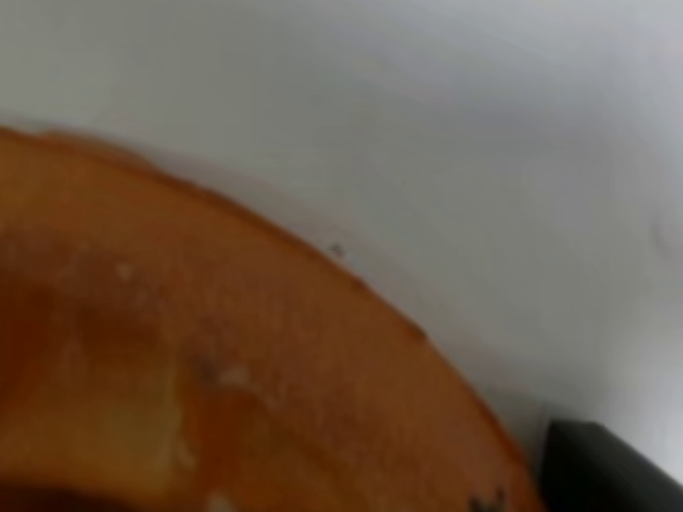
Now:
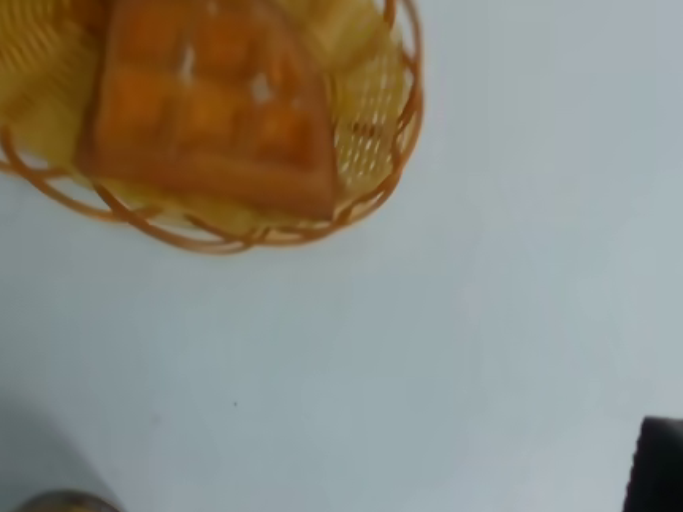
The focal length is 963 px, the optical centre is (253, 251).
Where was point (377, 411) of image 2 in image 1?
out of view
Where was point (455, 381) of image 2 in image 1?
out of view
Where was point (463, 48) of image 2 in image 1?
out of view
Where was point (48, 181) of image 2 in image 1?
out of view
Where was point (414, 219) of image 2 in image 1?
out of view
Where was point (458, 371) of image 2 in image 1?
out of view
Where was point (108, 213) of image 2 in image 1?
out of view
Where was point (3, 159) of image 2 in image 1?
out of view
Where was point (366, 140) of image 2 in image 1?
out of view
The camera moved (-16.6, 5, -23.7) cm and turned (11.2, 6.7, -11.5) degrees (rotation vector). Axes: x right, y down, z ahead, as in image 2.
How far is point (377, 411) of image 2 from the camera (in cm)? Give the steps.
Match in image 1: out of view, so can't triangulate
Depth by eye: about 35.6 cm
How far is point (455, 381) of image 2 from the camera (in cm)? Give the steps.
Match in image 1: out of view, so can't triangulate
Depth by eye: about 35.5 cm
